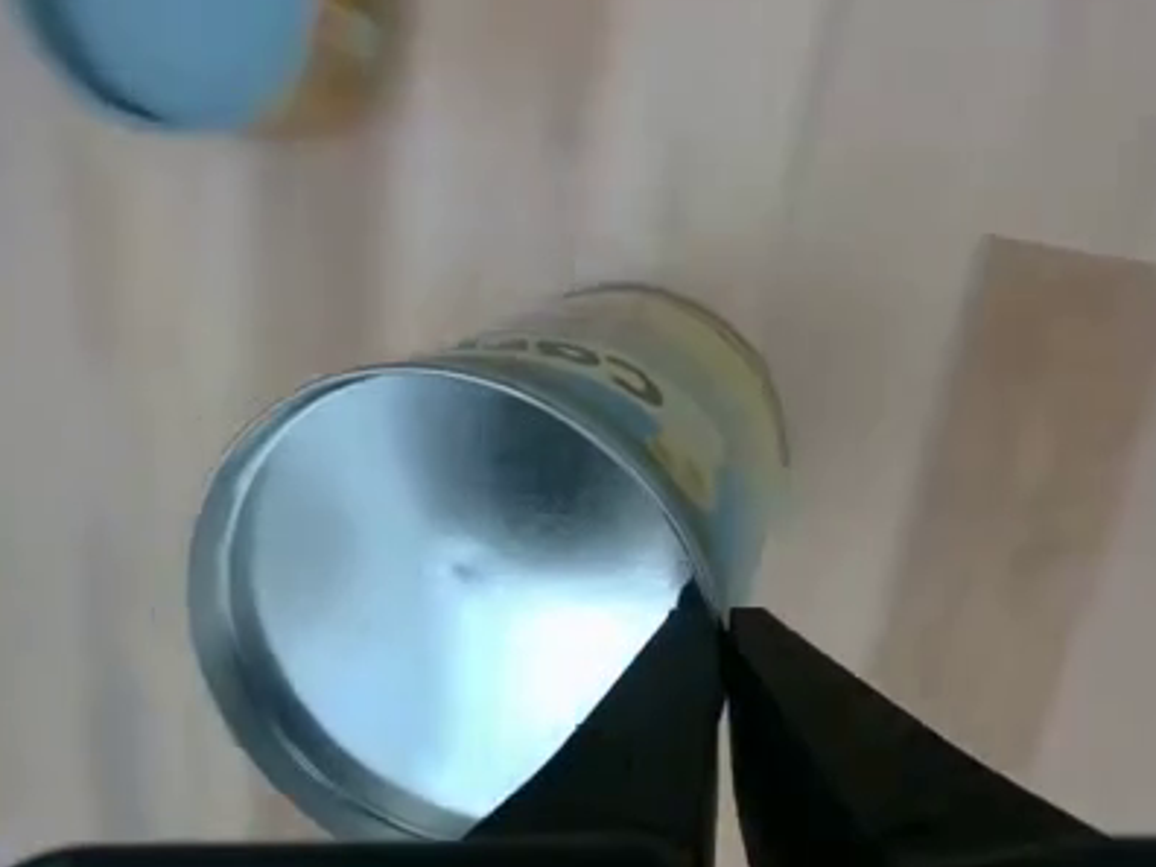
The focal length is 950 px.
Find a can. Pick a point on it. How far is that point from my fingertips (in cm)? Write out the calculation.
Where the fingertips would meet: at (717, 655), depth ≈ 11.0 cm
Can: at (208, 42), depth ≈ 19.2 cm
Forward = object depth − fingertip depth = 19.2 − 11.0 = 8.2 cm
Right of the fingertips ≈ -9.6 cm
Down from the fingertips ≈ -11.0 cm
Straight-line distance = √(forward² + right² + down²) = √(8.2² + (-9.6)² + (-11.0)²) = 16.7 cm
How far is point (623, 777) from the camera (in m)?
0.066
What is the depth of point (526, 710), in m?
0.131
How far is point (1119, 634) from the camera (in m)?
0.231
